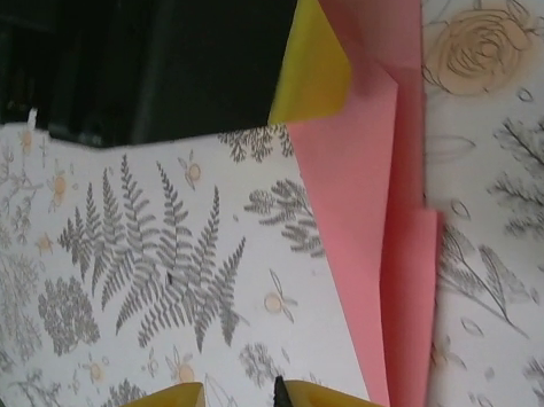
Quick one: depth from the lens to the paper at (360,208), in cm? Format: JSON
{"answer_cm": 16.3}
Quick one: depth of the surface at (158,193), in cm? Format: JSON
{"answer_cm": 22.9}
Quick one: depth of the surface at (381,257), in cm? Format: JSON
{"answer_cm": 15.7}
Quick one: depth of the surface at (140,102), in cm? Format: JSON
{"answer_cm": 10.9}
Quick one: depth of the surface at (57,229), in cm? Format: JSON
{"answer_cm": 28.8}
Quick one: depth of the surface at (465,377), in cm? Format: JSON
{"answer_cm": 14.2}
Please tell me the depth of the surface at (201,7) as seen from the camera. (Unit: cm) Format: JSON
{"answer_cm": 10.6}
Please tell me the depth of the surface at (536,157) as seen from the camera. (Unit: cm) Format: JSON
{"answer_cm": 13.4}
